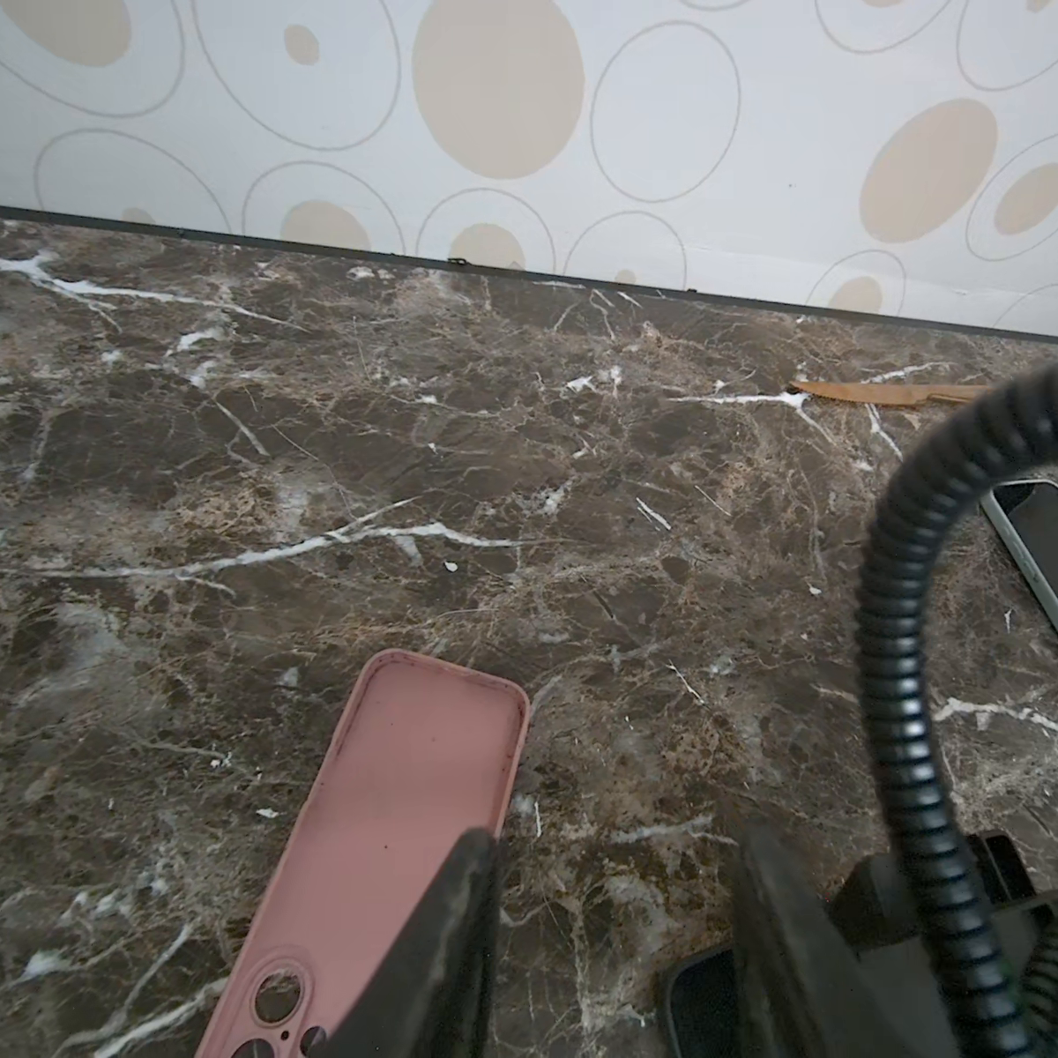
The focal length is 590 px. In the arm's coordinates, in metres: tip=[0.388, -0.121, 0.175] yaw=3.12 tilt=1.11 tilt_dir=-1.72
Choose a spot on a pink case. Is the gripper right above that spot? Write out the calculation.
Pink case: pixel (423, 755)
Going straight down, the gripper lands at: (500, 941)
Gap right in the picture ≈ -0.038 m
Gap up in the picture ≈ 0.061 m
Picture right, in the arm's axes = (cos(yaw), sin(yaw)) = (cos(3.12), sin(3.12)) = (-1.000, 0.022)
Picture up, in the arm's axes = (-sin(yaw), cos(yaw)) = (-0.022, -1.000)
Move = gap right * picture right + gap up * picture up = -0.038 * (-1.000, 0.022) + 0.061 * (-0.022, -1.000) = (0.037, -0.062) m
New position = tip + move = (0.388, -0.121) + (0.037, -0.062) = (0.425, -0.183) m
Length of the move = sqrt(0.037^2 + (-0.062)^2) = 0.072 m
Lined up (within 0.02 m)? 0.072 >= 0.02, so no
